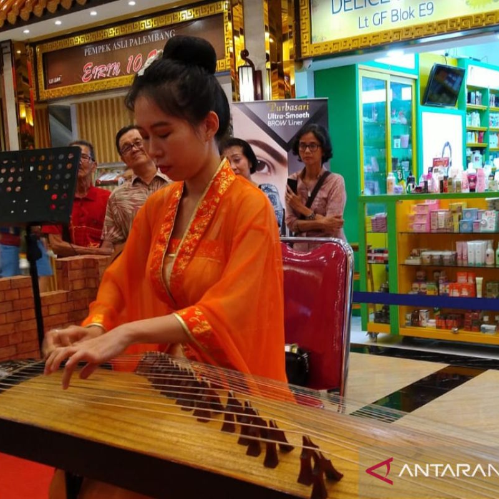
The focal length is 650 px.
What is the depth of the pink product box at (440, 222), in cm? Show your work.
Endpoints: (441, 209), (441, 232)
Real size ~ 18.9 cm
Size in the image = 232 - 209 = 23 px
Depth = focal length * real size / size in the image = 650 * 18.9 / 23 = 534.1 cm
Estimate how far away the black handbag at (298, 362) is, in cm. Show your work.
Endpoints: (296, 344), (297, 385)
Real size ~ 13.2 cm
Size in the image = sqrt((297 - 296)**2 + (385 - 344)**2) = 41 px
Depth = focal length * real size / size in the image = 650 * 13.2 / 41 = 209.3 cm
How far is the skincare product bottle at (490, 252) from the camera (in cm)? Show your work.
Endpoints: (490, 240), (490, 266)
Real size ~ 20.7 cm
Size in the image = 266 - 240 = 26 px
Depth = focal length * real size / size in the image = 650 * 20.7 / 26 = 517.5 cm
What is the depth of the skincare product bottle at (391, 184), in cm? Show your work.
Endpoints: (390, 171), (391, 194)
Real size ~ 19.8 cm
Size in the image = sqrt((391 - 390)**2 + (194 - 171)**2) = 23 px
Depth = focal length * real size / size in the image = 650 * 19.8 / 23 = 559.6 cm
